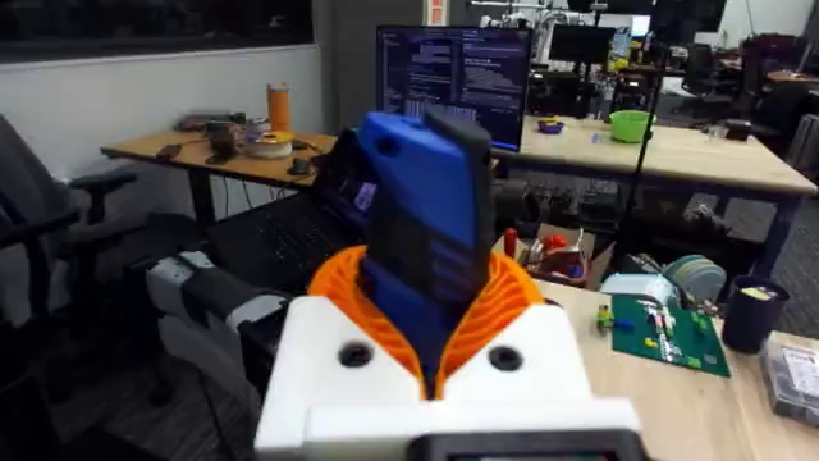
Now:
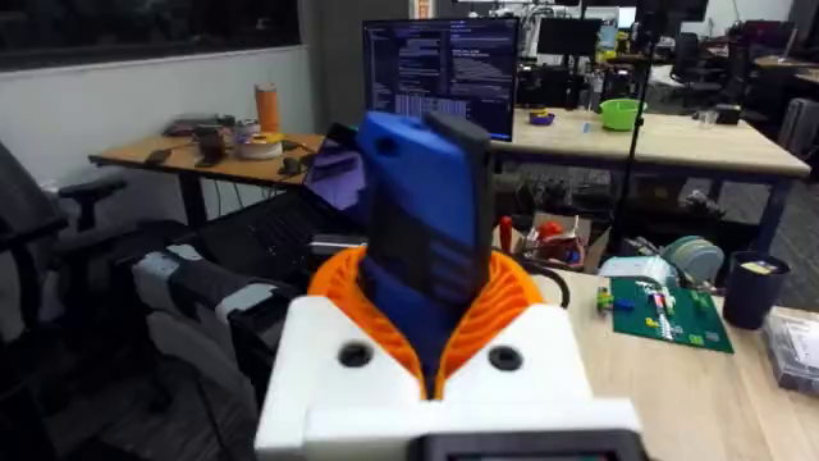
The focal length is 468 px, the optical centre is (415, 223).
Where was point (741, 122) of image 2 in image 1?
[750, 138]
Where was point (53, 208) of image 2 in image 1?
[64, 199]
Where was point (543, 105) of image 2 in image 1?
[552, 113]
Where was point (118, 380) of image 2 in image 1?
[121, 371]
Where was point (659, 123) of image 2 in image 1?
[668, 136]
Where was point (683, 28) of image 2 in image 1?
[697, 39]
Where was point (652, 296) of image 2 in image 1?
[652, 316]
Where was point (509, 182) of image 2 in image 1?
[515, 189]
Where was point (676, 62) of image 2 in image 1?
[688, 73]
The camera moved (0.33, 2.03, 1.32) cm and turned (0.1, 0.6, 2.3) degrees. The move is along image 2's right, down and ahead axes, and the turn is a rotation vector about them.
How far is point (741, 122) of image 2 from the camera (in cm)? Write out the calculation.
In image 1: (750, 138)
Lens distortion: small
With the camera's turn undone = (750, 138) rotated by (-0.1, -0.6, -2.3) degrees = (739, 126)
Parallax in y = 126 - 122 = 4 px, too small to triangulate
Depth by eye ~ 251.8 cm
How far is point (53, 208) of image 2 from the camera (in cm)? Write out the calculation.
In image 1: (64, 199)
Lens distortion: small
With the camera's turn undone = (64, 199) rotated by (-0.1, -0.6, -2.3) degrees = (56, 214)
Parallax in y = 214 - 208 = 6 px, too small to triangulate
Depth by eye ~ 172.0 cm
